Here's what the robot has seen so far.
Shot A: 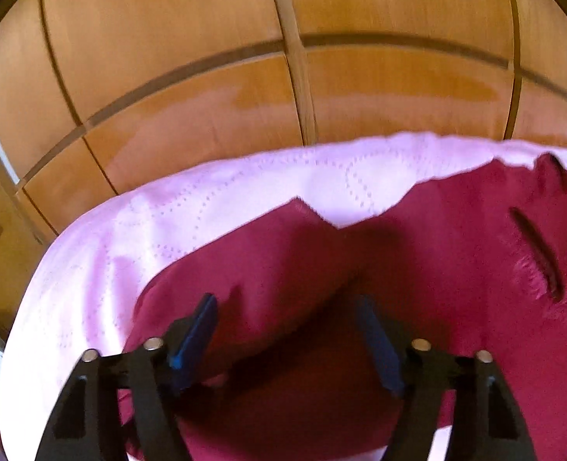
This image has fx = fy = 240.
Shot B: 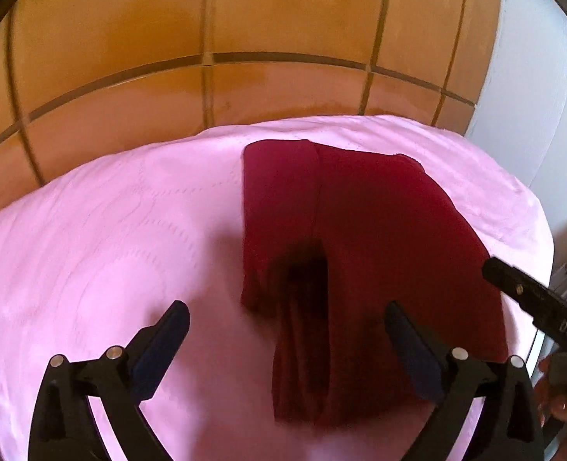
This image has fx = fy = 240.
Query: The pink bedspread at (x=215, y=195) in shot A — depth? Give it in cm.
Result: about 24.2 centimetres
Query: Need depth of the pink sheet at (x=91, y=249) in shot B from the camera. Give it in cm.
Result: about 18.5 centimetres
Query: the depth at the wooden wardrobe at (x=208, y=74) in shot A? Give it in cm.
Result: about 26.5 centimetres
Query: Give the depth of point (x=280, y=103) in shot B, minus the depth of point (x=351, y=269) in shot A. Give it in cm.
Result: 29.2 centimetres
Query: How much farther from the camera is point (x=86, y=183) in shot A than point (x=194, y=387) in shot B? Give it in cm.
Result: 24.9 centimetres
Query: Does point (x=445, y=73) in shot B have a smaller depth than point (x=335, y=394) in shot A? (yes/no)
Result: no
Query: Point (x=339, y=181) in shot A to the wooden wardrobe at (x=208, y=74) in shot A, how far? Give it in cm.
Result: about 23.4 centimetres
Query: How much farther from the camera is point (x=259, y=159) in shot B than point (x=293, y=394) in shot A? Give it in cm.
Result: 12.3 centimetres
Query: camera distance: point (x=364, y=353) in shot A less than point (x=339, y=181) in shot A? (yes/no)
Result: yes
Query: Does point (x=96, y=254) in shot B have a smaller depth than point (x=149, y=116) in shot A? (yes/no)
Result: yes
